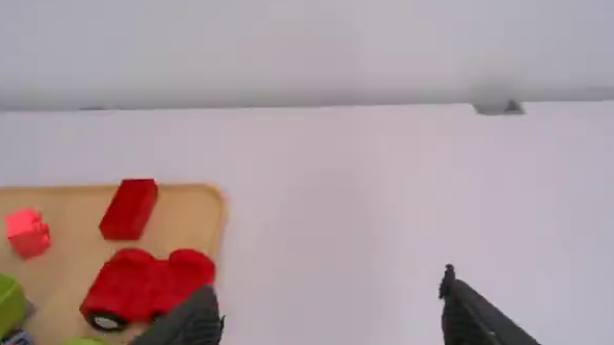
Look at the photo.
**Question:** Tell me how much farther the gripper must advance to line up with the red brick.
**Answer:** The red brick is 251mm ahead.

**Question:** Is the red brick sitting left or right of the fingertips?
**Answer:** Looks like left.

